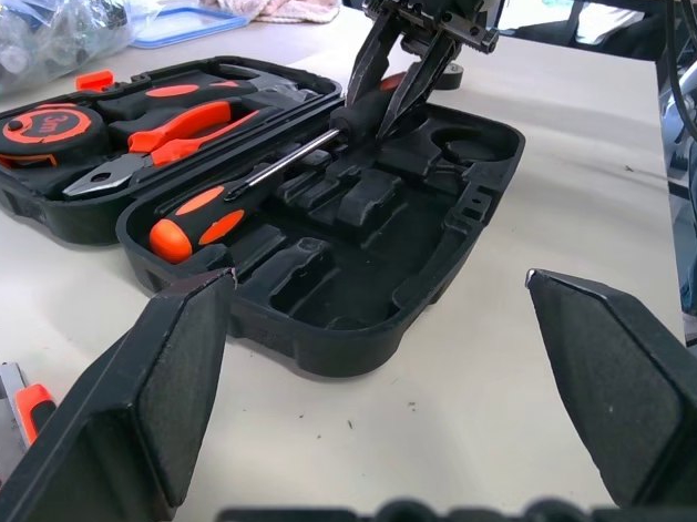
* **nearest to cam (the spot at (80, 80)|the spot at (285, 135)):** the spot at (285, 135)
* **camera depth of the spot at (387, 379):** 182 mm
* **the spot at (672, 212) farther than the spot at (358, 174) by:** 56 mm
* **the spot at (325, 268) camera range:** 207 mm
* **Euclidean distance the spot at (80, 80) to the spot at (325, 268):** 281 mm
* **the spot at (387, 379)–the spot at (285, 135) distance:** 174 mm
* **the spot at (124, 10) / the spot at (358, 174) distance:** 418 mm
